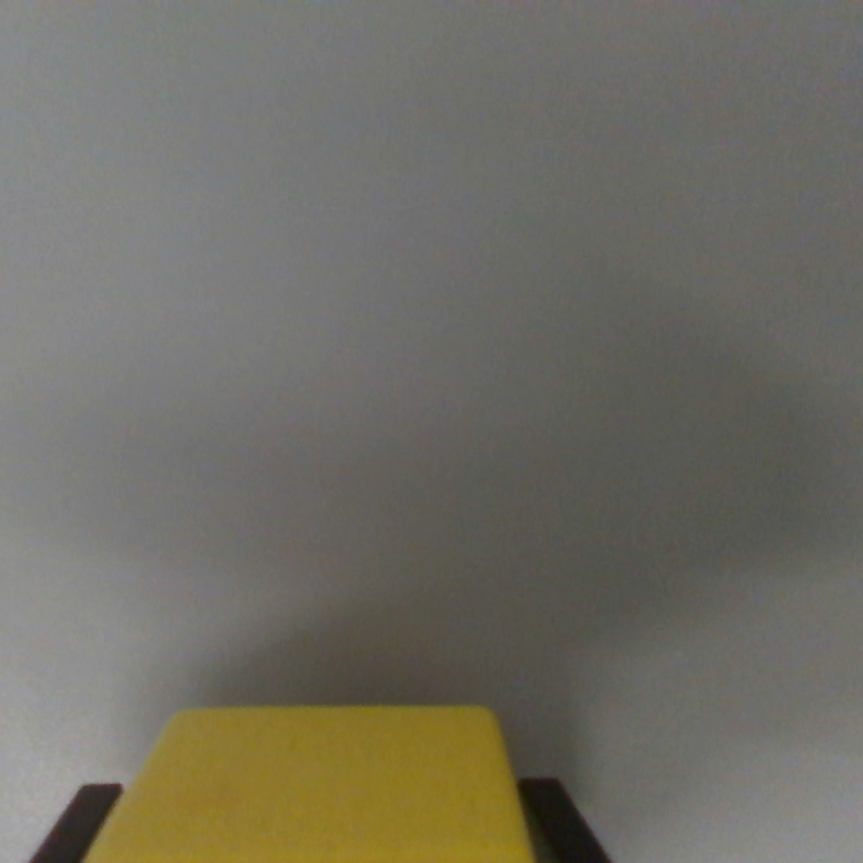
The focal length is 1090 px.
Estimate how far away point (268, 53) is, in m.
0.147
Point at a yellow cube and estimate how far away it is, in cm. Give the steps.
Position in the image: (238, 782)
Opposite edges: (133, 784), (513, 784)
Size in the image = 513 − 133 = 380 px
True size ≈ 4.4 cm
Depth = focal length × true size ÷ size in the image = 1090 × 4.4 ÷ 380 = 12.6 cm
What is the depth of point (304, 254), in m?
0.149
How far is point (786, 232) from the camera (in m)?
0.144
